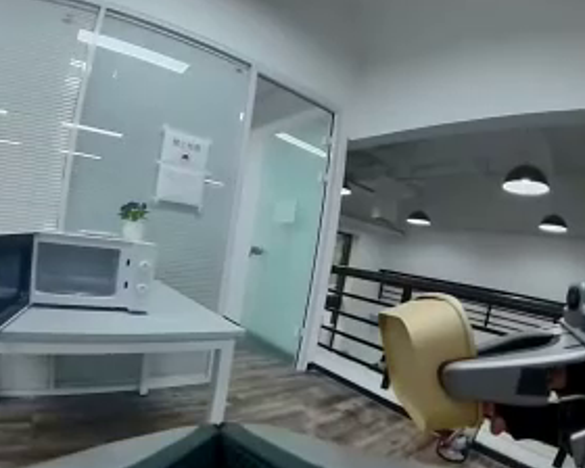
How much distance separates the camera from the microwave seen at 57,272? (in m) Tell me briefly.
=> The microwave seen at 57,272 sits 0.86 m from the camera.
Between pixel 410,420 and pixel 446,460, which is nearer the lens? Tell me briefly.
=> Measured from the camera, the closer of pixel 446,460 and pixel 410,420 is pixel 446,460.
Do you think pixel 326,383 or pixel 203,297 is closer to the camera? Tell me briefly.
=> Between pixel 326,383 and pixel 203,297, the one more in the foreground is pixel 203,297.
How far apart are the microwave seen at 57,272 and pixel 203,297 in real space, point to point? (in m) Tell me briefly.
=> The real-world distance between the microwave seen at 57,272 and pixel 203,297 is approximately 1.25 m.
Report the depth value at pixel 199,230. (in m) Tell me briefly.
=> Relative to the camera, pixel 199,230 sits at a depth of 2.02 m.
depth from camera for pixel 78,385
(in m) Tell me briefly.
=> Pixel 78,385 appears at a camera distance of 1.46 m.
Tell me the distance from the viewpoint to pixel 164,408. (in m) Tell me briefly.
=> The estimated depth of pixel 164,408 from the camera is 1.61 m.
